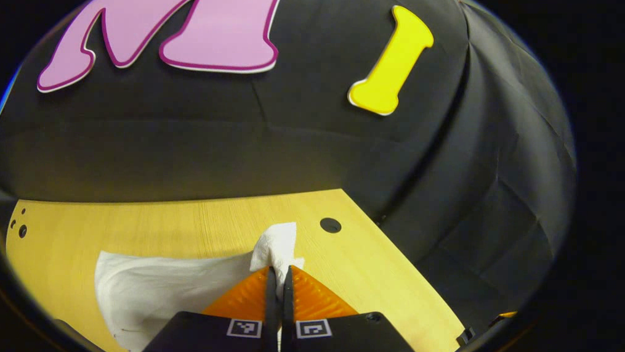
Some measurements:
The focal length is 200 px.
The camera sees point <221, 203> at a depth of 42 centimeters.
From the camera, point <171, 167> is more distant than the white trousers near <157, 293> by 11 centimeters.
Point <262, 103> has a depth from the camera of 26 centimeters.
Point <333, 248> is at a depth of 41 centimeters.
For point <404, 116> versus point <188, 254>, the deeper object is point <404, 116>.
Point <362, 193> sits 67 centimeters from the camera.
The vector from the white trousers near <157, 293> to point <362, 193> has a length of 65 centimeters.
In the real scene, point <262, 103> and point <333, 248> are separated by 36 centimeters, point to point.
